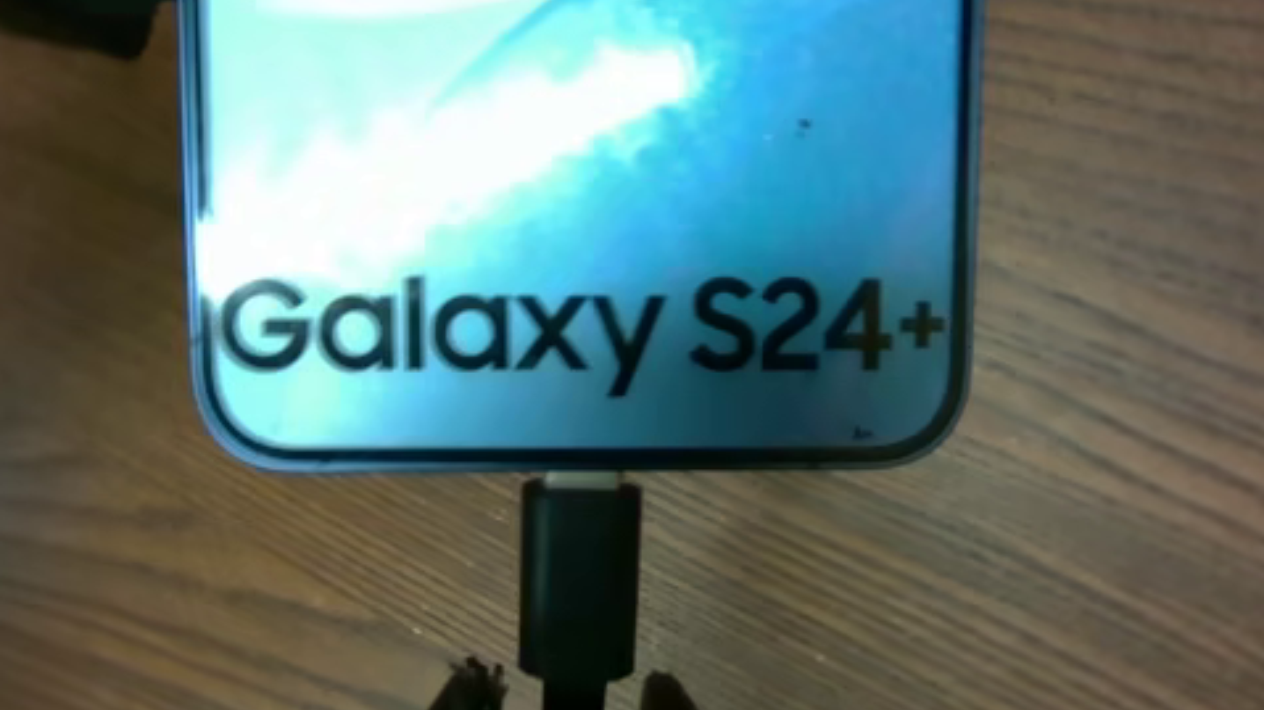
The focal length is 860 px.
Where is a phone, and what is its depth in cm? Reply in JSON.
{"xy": [579, 151], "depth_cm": 7.8}
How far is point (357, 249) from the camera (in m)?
0.08
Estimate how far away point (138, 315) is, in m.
0.28
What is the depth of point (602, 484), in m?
0.08
